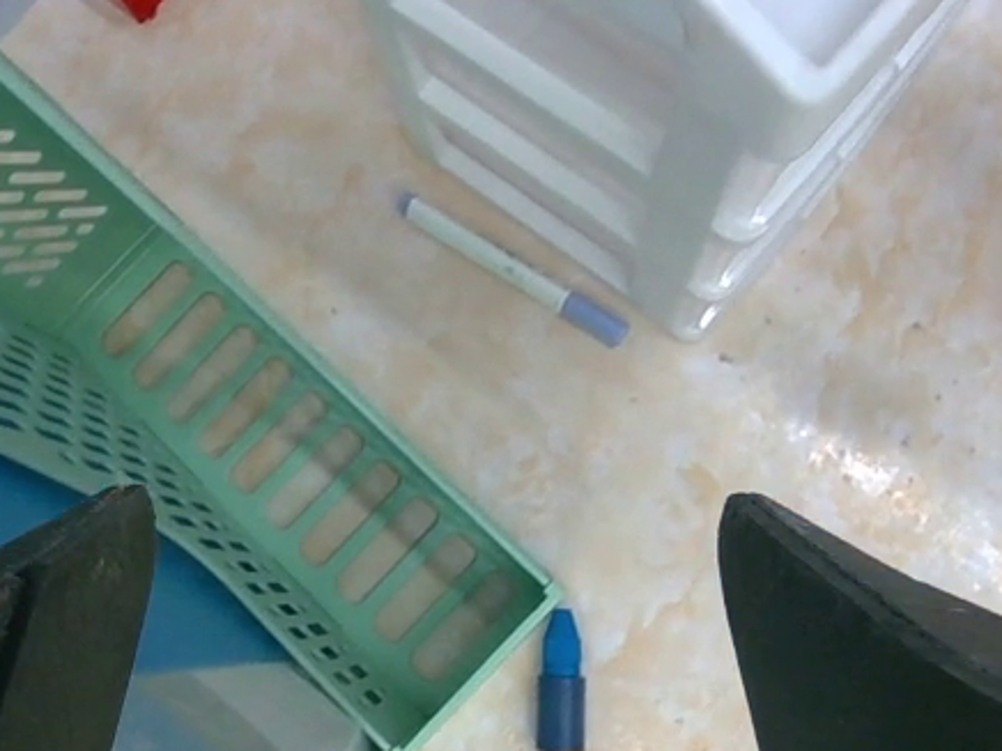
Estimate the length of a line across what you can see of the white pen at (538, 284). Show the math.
Physical span: about 12.1 cm
Opposite edges: (400, 198), (623, 337)
Span in the image = sqrt((623 - 400)^2 + (337 - 198)^2) = 263 px
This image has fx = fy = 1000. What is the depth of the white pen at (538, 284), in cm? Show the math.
Distance = focal length * physical span / span in the image = 1000 * 12.1 / 263 = 46.0 cm
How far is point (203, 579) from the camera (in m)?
0.361
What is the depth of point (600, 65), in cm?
28.7
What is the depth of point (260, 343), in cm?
47.4
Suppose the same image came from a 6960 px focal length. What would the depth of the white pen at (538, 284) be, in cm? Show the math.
Distance = focal length * physical span / span in the image = 6960 * 12.1 / 263 = 320.2 cm
